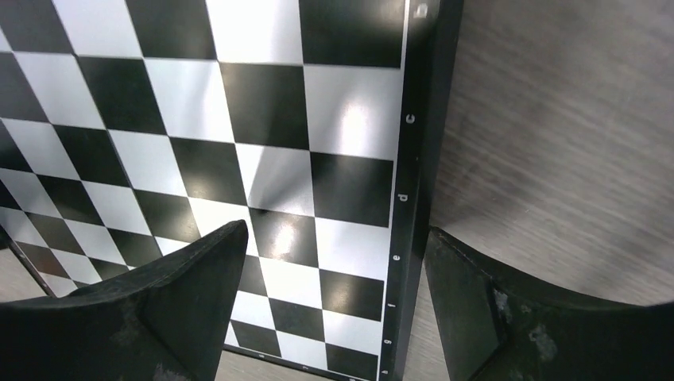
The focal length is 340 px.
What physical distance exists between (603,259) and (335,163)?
12.0 cm

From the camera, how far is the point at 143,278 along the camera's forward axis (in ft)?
0.280

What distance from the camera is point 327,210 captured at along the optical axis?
150 mm

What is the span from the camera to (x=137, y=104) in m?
0.143

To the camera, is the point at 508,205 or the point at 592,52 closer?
the point at 592,52

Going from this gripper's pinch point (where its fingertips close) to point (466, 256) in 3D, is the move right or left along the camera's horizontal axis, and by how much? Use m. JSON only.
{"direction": "right", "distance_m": 0.041}

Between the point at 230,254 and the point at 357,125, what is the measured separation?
6.8 cm

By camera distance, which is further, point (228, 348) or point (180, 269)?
point (228, 348)

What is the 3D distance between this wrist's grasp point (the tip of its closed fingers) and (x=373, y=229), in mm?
18

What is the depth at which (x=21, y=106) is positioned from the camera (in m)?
0.160

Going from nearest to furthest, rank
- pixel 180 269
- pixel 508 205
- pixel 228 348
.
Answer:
pixel 180 269, pixel 508 205, pixel 228 348

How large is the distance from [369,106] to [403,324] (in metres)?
0.119

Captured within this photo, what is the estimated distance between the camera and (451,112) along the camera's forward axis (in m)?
0.126

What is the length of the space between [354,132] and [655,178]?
10.8 centimetres

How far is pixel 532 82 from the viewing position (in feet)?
0.373

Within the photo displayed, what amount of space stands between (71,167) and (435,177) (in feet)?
0.595

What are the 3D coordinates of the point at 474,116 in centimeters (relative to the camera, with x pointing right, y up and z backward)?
(4.9, 2.7, -12.5)

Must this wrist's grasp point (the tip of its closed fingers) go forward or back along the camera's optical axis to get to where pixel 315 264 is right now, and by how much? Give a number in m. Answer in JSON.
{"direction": "forward", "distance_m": 0.020}

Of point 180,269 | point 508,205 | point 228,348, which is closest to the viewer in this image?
point 180,269

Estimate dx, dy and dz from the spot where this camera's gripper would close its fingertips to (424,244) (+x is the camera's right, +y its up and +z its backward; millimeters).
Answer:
(41, -7, -4)

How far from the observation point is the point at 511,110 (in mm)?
120

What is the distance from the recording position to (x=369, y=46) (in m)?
0.110

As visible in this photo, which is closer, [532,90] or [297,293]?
[532,90]

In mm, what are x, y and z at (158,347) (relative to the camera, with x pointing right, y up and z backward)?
(-42, -36, -80)

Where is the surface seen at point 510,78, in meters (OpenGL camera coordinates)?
(0.058, 0.038, -0.115)

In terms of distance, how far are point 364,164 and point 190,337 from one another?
82mm

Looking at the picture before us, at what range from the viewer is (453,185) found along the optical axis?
0.468ft
